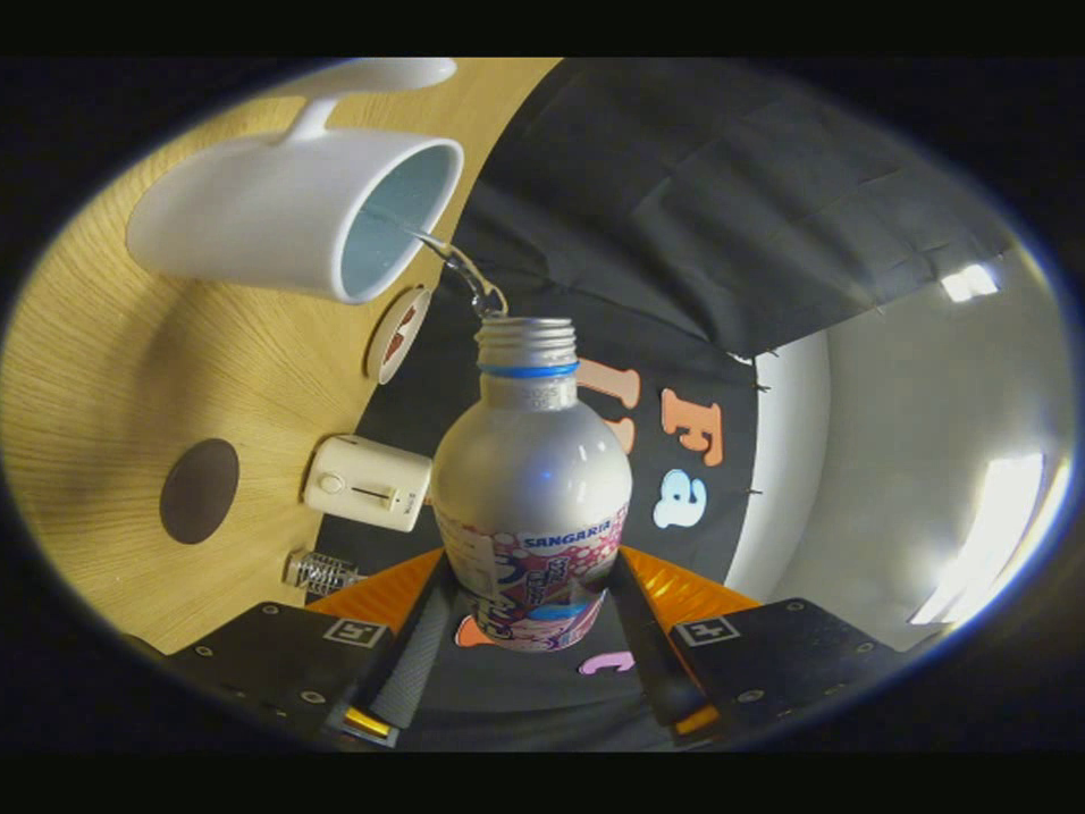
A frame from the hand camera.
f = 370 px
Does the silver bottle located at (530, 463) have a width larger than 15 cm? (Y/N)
N
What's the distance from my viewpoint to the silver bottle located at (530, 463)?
Approximately 3.8 in.
